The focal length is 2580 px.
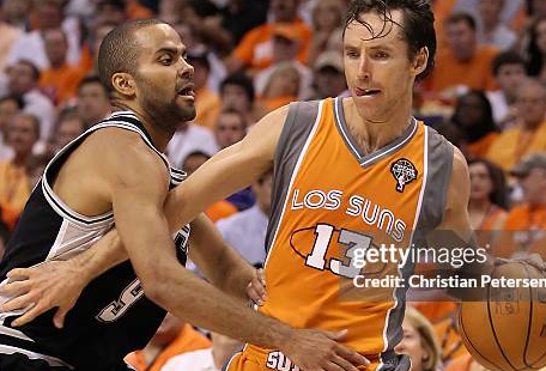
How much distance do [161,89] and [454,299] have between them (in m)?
1.55

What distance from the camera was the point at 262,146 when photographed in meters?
7.95

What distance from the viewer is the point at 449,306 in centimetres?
1388

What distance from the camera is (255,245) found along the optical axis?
1490 cm

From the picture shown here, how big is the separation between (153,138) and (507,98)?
36.2 ft

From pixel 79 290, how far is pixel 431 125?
9164 mm

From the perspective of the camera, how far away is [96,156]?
781 cm

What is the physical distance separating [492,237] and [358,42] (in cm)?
471

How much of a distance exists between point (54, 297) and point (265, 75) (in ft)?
43.8

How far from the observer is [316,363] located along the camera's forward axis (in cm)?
755

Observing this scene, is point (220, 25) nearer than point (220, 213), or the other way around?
point (220, 213)

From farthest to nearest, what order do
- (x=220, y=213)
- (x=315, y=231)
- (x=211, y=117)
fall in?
(x=211, y=117), (x=220, y=213), (x=315, y=231)

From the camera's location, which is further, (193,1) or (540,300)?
(193,1)

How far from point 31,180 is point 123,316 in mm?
10688

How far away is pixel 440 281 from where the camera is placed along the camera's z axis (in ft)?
29.4

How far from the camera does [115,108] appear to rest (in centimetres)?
855

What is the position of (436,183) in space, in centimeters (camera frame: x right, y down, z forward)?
(51, -1, 803)

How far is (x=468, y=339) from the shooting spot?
863cm

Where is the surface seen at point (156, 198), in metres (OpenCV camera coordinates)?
(-0.35, 0.04, 7.69)

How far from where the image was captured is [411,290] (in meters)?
8.62

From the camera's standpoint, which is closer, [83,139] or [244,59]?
[83,139]

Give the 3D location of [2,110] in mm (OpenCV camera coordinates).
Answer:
(-2258, -626, 21546)

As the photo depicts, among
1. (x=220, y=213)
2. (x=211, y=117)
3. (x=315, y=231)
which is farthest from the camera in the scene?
(x=211, y=117)
